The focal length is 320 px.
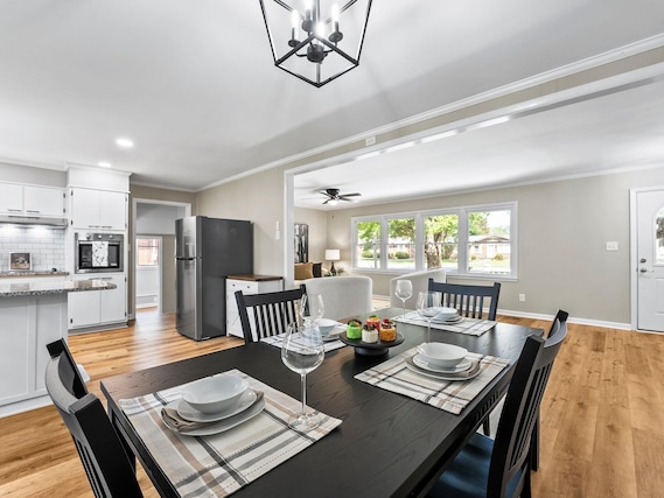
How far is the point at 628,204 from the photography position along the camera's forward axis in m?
4.68

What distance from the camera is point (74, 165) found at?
4.54 metres

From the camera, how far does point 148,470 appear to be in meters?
0.69

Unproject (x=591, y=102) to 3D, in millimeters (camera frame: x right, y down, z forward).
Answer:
(2182, -1237, 2703)

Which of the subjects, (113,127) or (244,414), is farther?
(113,127)

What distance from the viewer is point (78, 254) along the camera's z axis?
4.53 meters

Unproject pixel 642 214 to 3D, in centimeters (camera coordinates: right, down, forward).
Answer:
(441, -50, 456)

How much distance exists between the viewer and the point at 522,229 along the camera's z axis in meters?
5.70

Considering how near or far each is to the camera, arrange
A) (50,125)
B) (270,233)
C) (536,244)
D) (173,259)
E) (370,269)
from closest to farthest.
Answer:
(50,125)
(270,233)
(536,244)
(173,259)
(370,269)

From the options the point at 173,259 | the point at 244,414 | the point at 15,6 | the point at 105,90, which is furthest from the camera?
the point at 173,259

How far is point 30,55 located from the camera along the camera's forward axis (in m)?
2.10

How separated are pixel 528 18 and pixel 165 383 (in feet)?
7.85

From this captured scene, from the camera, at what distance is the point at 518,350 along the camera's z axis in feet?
4.65

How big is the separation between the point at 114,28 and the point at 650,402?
4.50m

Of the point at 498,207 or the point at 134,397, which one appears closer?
the point at 134,397

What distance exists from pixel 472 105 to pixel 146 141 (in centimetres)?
339

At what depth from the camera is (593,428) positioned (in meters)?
2.16

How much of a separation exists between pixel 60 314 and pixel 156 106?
6.09ft

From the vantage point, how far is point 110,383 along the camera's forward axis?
109 centimetres

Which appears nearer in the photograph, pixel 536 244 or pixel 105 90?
pixel 105 90

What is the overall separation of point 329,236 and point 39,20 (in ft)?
24.7

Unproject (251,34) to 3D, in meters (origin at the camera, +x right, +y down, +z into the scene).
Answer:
(-0.46, -1.24, 1.88)

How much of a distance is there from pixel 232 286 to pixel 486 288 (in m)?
3.42
